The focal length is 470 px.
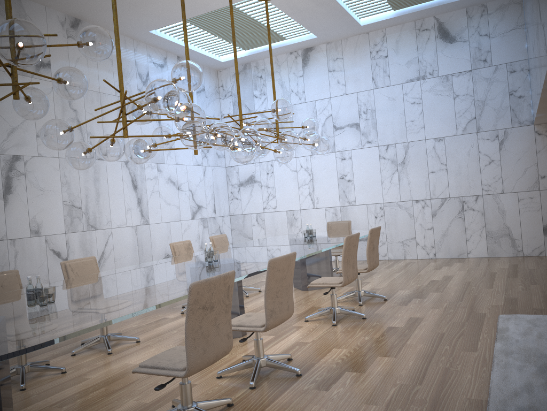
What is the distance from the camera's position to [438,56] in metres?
9.74

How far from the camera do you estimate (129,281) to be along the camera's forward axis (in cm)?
429

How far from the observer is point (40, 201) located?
7.45 meters

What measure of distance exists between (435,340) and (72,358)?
12.1ft

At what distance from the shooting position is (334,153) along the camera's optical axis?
10.9 meters

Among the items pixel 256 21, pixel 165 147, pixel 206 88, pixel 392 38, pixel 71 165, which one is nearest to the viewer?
pixel 71 165

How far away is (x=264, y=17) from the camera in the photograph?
9310 millimetres

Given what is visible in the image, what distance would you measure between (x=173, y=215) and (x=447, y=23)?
6945 millimetres

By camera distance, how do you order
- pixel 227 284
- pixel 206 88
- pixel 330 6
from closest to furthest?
pixel 227 284
pixel 330 6
pixel 206 88

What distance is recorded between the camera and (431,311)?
5.58m

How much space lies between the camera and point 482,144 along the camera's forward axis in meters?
9.43

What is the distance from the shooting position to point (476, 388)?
3331mm

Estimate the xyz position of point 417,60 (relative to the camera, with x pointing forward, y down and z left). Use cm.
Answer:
(992, -304, -303)

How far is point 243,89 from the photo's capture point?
468 inches

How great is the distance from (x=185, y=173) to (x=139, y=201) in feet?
5.43

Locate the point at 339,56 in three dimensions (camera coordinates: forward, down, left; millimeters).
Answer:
(10713, -3365, -1492)

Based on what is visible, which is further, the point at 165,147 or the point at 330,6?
the point at 330,6

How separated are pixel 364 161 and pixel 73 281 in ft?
24.0

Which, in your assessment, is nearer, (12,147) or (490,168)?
(12,147)

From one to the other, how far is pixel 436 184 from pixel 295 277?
3963 millimetres

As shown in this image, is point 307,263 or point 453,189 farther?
point 453,189

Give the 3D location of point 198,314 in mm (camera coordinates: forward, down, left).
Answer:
(2892, 664, 458)

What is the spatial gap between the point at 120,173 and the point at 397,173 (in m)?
5.71
